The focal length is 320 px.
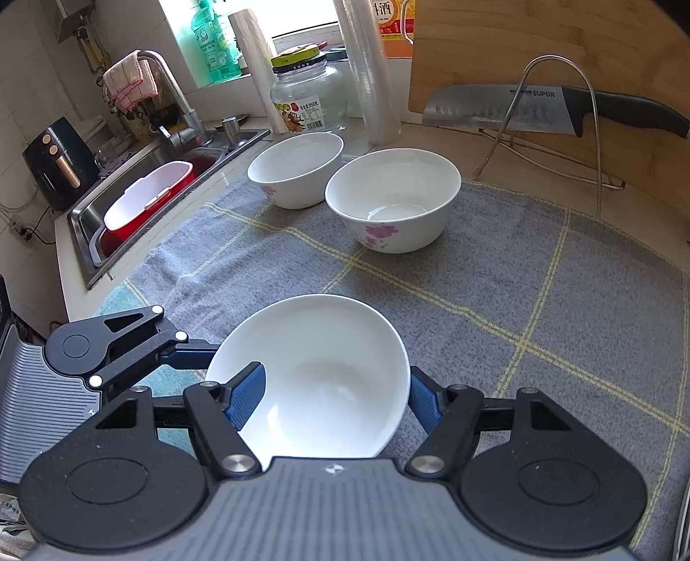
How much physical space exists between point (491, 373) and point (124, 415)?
7.60 inches

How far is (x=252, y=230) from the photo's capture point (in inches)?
13.26

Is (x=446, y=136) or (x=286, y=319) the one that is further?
(x=446, y=136)

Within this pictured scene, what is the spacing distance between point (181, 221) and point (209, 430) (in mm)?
410

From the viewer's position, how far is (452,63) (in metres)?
0.26

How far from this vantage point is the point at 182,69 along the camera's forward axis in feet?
2.07

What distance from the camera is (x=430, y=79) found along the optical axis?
284 mm

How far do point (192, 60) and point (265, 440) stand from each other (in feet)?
2.90

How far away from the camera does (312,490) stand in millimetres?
50

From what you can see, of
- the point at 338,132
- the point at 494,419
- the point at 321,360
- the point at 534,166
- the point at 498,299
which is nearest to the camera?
the point at 494,419

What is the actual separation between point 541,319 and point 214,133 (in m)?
0.73

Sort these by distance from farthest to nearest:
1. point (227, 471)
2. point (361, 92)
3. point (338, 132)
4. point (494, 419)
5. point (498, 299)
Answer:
point (338, 132) > point (361, 92) > point (498, 299) > point (494, 419) > point (227, 471)

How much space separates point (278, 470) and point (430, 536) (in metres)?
0.03

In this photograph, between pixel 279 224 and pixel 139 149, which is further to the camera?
pixel 139 149

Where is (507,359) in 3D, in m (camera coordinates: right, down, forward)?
(0.112, 0.041, 0.183)

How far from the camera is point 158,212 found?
1.440 feet

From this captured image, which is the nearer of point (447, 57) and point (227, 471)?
point (227, 471)

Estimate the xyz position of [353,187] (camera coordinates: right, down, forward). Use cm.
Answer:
(1.7, -9.6, 27.6)

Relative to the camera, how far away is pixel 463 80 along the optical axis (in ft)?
0.85

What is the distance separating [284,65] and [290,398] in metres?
0.42

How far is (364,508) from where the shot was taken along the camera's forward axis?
0.150ft

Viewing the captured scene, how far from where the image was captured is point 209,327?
263 mm

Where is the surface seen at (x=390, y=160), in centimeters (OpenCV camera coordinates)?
(5.2, -12.5, 27.5)
